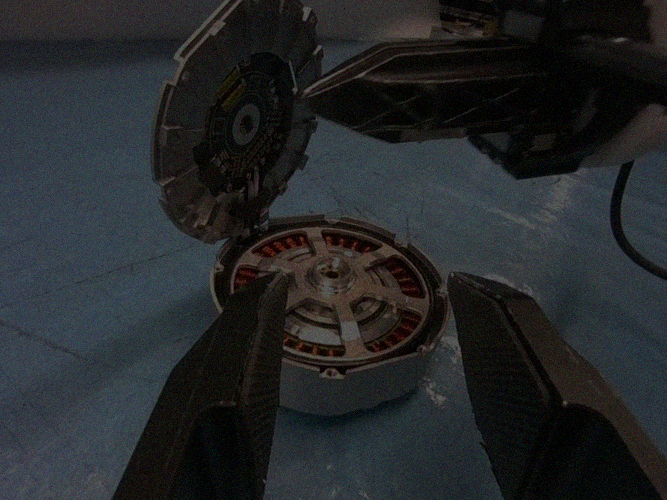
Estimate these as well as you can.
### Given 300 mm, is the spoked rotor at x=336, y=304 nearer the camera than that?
yes

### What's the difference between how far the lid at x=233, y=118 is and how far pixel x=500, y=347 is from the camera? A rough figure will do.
approx. 68 mm

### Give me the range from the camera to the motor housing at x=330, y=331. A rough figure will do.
approx. 147 mm

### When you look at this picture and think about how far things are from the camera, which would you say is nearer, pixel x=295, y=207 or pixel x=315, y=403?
pixel x=315, y=403

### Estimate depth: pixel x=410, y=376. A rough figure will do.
approx. 148 mm

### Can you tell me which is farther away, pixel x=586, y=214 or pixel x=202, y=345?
pixel x=586, y=214

